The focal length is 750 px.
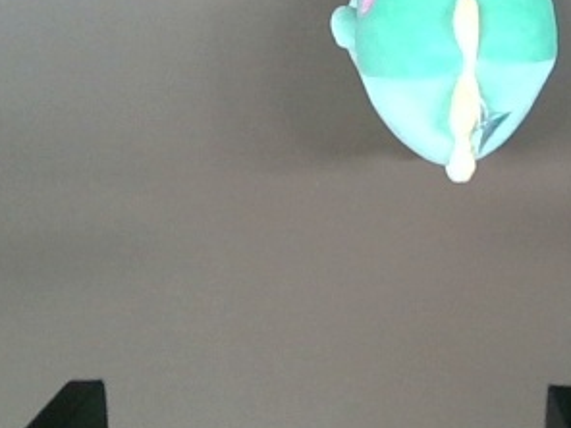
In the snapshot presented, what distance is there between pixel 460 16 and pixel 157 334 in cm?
37.9

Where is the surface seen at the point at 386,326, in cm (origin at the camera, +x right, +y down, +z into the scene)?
(7.9, 8.6, 58.1)

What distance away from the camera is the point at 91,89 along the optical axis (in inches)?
21.80

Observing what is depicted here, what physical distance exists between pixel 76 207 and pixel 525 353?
0.36 metres

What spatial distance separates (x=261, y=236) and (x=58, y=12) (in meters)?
0.22

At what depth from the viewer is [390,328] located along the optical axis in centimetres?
58.1

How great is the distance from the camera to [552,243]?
1.776 ft

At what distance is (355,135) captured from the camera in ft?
1.76

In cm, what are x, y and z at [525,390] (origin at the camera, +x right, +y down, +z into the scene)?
(18.8, 13.8, 58.2)

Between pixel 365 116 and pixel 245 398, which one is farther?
pixel 245 398

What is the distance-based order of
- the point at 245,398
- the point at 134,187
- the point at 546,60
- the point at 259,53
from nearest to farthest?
the point at 546,60 < the point at 259,53 < the point at 134,187 < the point at 245,398

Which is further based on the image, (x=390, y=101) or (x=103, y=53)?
(x=103, y=53)

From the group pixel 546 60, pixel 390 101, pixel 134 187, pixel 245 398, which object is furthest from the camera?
pixel 245 398

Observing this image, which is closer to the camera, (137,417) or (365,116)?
(365,116)

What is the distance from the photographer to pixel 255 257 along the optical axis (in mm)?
578

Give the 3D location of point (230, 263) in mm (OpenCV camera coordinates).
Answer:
(-40, 36, 582)

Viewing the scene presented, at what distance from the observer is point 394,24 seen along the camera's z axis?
349mm

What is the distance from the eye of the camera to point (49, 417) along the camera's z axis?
0.14 metres

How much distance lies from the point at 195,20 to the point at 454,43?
0.808 feet

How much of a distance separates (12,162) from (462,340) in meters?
0.36

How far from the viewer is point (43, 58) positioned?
0.55 m

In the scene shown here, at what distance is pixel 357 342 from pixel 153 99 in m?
0.24

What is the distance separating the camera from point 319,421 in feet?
2.02
